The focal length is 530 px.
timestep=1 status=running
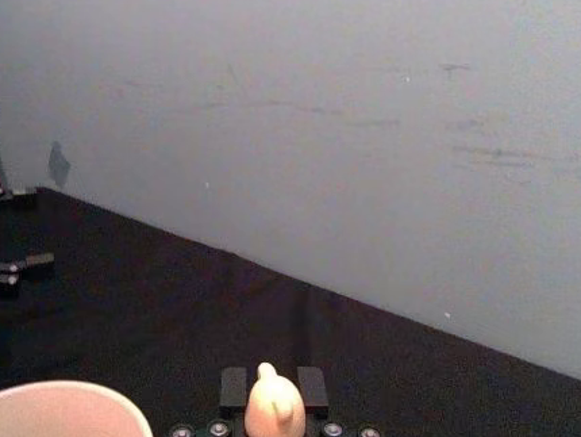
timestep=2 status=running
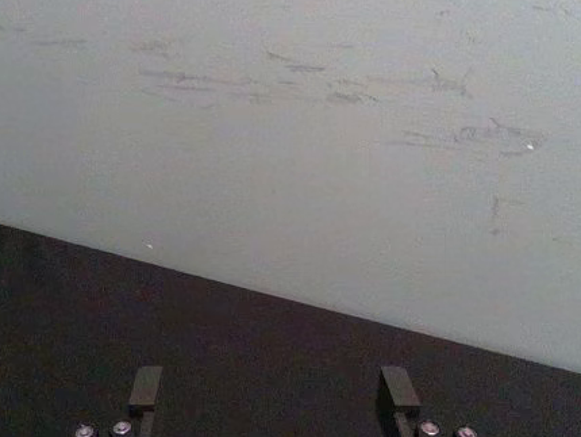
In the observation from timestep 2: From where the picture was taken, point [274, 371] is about 35.2cm away.
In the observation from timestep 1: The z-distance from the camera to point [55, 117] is 76.7cm.
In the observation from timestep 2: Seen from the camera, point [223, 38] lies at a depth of 36.2cm.
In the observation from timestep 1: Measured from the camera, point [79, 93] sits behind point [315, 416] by 56.5cm.
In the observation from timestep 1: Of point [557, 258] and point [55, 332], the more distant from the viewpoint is point [55, 332].
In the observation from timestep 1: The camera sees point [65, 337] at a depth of 45.8cm.
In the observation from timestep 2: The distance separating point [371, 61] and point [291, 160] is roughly 8.9cm.
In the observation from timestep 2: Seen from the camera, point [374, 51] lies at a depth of 34.5cm.
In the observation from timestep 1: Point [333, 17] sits 44.6cm from the camera.
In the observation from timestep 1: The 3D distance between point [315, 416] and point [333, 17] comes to 37.4cm.
